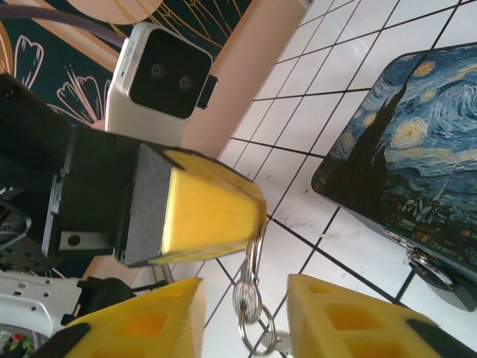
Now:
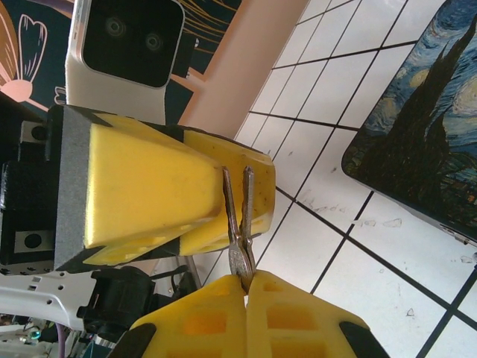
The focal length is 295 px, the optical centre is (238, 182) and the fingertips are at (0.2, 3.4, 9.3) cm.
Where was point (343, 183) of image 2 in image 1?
[313, 203]
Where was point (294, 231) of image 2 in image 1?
[271, 244]
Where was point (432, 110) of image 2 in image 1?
[377, 143]
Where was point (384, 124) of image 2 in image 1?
[344, 152]
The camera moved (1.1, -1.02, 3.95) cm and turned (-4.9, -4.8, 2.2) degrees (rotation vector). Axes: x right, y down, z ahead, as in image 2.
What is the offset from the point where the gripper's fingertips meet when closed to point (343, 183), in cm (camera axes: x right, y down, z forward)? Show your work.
Same point in image 1: (313, 203)
Lens distortion: small
Without the rotation = (313, 203) rotated by (4.9, 4.8, -2.2) degrees = (340, 174)
Shift in y = 174 - 183 = -9 px, too small to triangulate
Depth by eye ≈ 29.6 cm
Right of the camera = (x - centre x) * depth / focal length = (343 - 238) * 29.6 / 295 = 10.5 cm
Down from the camera = (y - centre y) * depth / focal length = (183 - 182) * 29.6 / 295 = 0.1 cm
From the fingertips = (right, down, depth) - fingertips = (10.5, 0.1, 29.6) - (0.2, 3.4, 9.3) = (10.3, -3.3, 20.3) cm
Between the fingers? no
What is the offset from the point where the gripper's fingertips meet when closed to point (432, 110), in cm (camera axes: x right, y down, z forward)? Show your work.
Same point in image 1: (377, 143)
Lens distortion: small
Without the rotation = (377, 143) rotated by (4.9, 4.8, -2.2) degrees = (409, 108)
Shift in x = 409 - 432 = -23 px
Pixels from centre = 409 - 238 = 171 px
Depth = (focal length * move right - pixels from centre * move ahead) / shift = (295 * 1.1 - 171 * 3.95) / (-23) = (324.5 - 675.45) / (-23) = -350.95 / (-23) = 15.3 cm
Right of the camera ≈ 10.2 cm
Down from the camera ≈ -3.8 cm
From the fingertips = (right, down, depth) - fingertips = (10.2, -3.8, 15.3) - (0.2, 3.4, 9.3) = (10.0, -7.2, 6.0) cm
Between the fingers? no
